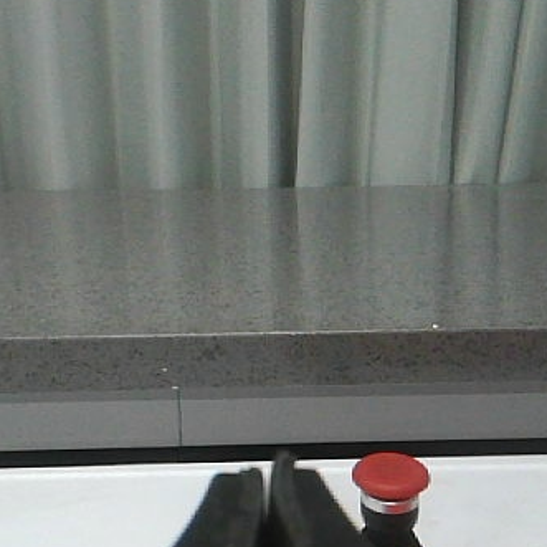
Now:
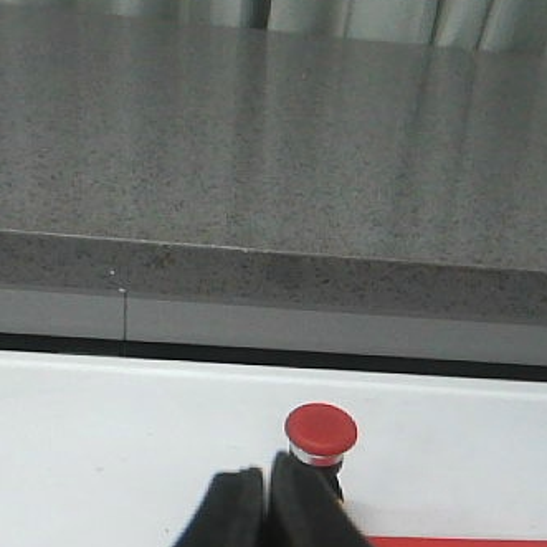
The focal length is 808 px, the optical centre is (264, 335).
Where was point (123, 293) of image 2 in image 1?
[176, 392]
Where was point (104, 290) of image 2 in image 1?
[158, 389]
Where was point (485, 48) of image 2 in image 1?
[503, 181]
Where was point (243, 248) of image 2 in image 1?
[292, 332]
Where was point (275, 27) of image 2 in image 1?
[302, 185]
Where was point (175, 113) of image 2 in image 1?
[216, 246]
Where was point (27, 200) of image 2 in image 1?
[80, 315]
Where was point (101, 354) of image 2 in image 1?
[158, 462]
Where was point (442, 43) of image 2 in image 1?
[461, 182]
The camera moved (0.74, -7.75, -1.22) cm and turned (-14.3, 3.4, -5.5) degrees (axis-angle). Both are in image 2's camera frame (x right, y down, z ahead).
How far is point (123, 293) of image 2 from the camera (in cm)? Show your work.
Same point in image 1: (176, 392)
Lens distortion: small
Without the rotation = (176, 392) rotated by (14.3, -3.4, 5.5) degrees = (130, 177)
Disparity in y = 177 - 293 = -116 px
Pixels from centre = 177 - 335 = -158 px
Depth = (focal length · move down - pixels from centre · move ahead) / disparity = (808 · (-7.75) - (-158) · (-1.22)) / (-116) = (-6262 - 192.76) / (-116) = -6454.76 / (-116) = 55.6 cm
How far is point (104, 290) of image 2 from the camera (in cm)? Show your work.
Same point in image 1: (158, 389)
Lens distortion: small
Without the rotation = (158, 389) rotated by (14.3, -3.4, 5.5) degrees = (112, 172)
Disparity in y = 172 - 290 = -118 px
Pixels from centre = 172 - 335 = -163 px
Depth = (focal length · move down - pixels from centre · move ahead) / disparity = (808 · (-7.75) - (-163) · (-1.22)) / (-118) = (-6262 - 198.86) / (-118) = -6460.86 / (-118) = 54.8 cm
